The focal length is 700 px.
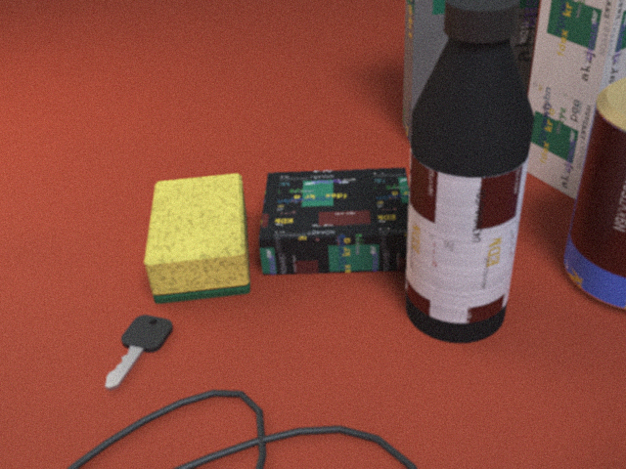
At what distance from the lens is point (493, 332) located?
0.370 metres

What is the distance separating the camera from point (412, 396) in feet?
1.117

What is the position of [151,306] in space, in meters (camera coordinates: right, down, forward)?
(-0.094, 0.042, 0.404)

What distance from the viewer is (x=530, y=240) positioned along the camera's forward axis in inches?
17.07

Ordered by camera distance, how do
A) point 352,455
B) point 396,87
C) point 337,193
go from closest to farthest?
point 352,455 < point 337,193 < point 396,87

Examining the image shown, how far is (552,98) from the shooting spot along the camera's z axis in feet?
1.482

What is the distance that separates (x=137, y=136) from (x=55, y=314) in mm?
213

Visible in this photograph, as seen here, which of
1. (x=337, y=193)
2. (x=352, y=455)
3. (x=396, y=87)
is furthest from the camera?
(x=396, y=87)

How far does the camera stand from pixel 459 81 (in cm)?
29.2

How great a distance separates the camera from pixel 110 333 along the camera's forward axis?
388mm

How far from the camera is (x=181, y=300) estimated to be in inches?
15.92

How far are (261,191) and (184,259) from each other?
122mm

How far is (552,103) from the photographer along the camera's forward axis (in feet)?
1.486

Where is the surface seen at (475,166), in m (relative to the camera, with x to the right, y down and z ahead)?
(0.071, -0.030, 0.302)

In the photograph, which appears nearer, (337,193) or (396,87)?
(337,193)

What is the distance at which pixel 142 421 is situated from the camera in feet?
1.093

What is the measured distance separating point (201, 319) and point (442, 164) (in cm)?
16.7

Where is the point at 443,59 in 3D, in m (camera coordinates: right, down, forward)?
(0.056, -0.075, 0.298)

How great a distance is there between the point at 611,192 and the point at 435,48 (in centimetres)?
19.2

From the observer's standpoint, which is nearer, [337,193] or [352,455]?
[352,455]

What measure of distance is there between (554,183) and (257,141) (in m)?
0.228

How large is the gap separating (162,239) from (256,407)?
0.120m
